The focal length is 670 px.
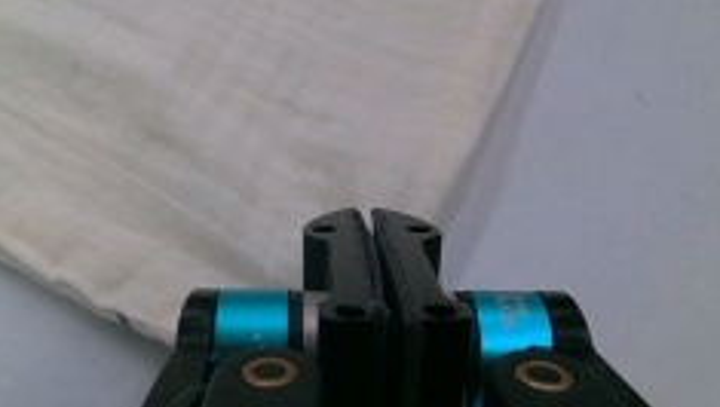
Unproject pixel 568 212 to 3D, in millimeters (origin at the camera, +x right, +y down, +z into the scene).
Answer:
(41, 2, 138)

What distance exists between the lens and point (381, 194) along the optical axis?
133 millimetres

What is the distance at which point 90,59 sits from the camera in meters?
0.14

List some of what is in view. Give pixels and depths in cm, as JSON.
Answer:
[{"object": "cloth", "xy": [111, 53], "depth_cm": 14.4}]

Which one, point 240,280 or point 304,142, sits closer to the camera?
point 240,280

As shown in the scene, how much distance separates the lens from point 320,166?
0.444ft

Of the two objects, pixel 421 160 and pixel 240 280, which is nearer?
pixel 240 280

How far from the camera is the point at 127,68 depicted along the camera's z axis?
5.60 inches

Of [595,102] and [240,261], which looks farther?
[595,102]

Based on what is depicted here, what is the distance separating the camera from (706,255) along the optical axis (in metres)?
0.14

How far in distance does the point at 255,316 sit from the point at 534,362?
0.03 m

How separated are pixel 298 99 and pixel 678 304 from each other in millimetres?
85

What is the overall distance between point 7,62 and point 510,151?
0.11m

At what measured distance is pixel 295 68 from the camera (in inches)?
5.84

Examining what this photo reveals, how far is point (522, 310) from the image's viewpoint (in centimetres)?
8.4

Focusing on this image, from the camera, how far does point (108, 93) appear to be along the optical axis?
138mm

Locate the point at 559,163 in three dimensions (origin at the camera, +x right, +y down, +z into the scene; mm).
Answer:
(41, -8, 145)

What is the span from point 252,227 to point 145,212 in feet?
0.07
